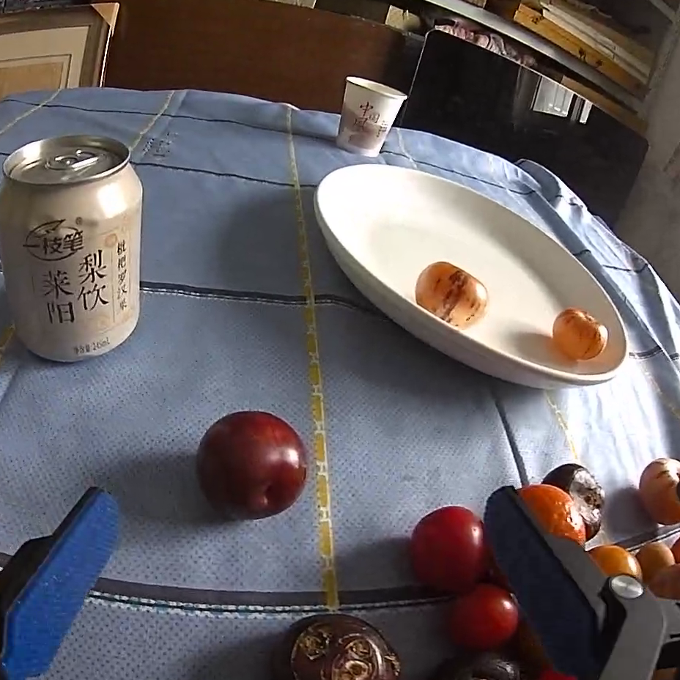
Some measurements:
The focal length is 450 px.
**Question:** Measured side to side, is the dark red plum larger than 60 mm? Yes or no?
**Answer:** no

**Question:** Camera-wise, the plate or the drink can, which is closer?
**Answer:** drink can

